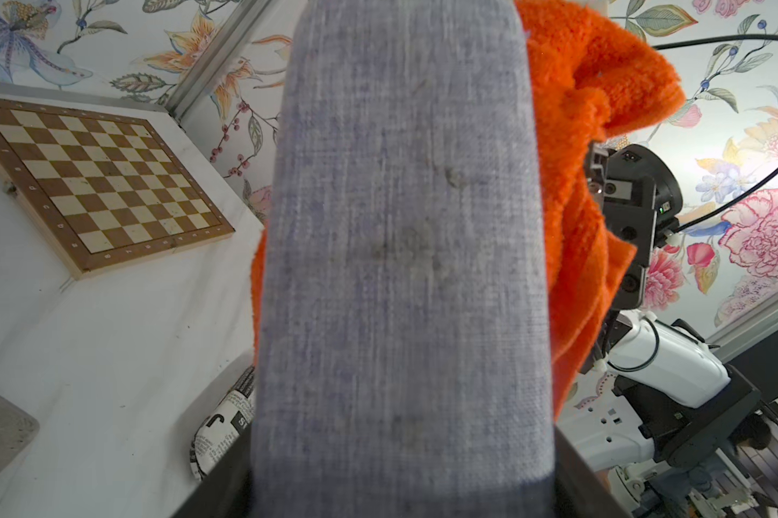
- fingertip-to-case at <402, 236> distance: 5 centimetres
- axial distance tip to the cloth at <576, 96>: 4 centimetres
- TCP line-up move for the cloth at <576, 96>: 5 centimetres to the right, 7 centimetres up
